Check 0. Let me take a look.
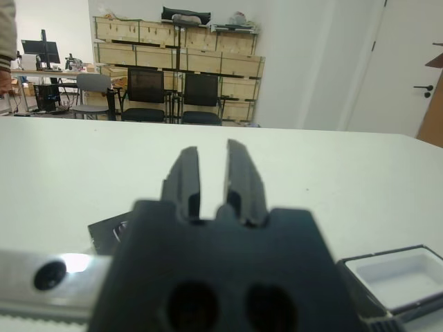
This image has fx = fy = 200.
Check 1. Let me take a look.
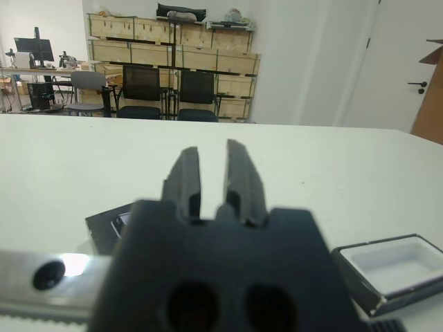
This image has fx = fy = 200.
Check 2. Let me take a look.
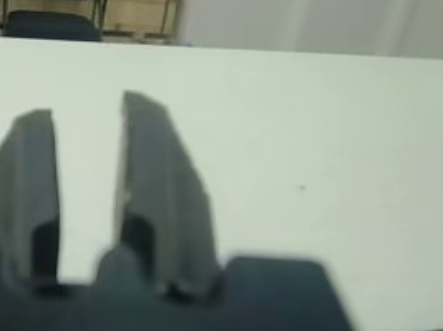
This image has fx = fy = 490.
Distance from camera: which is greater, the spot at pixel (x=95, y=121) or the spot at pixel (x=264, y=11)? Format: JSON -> {"value": "spot at pixel (x=264, y=11)"}
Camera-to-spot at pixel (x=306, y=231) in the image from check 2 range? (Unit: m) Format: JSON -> {"value_m": 0.330}
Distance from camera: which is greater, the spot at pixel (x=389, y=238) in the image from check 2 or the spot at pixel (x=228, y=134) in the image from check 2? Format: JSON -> {"value": "spot at pixel (x=228, y=134) in the image from check 2"}
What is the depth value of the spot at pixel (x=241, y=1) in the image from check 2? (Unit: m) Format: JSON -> {"value_m": 2.698}
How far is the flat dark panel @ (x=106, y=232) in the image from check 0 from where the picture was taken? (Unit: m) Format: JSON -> {"value_m": 0.193}
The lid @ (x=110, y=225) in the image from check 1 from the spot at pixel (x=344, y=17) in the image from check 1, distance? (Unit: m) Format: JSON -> {"value_m": 2.583}
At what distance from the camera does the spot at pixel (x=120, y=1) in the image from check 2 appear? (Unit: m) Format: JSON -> {"value_m": 2.643}
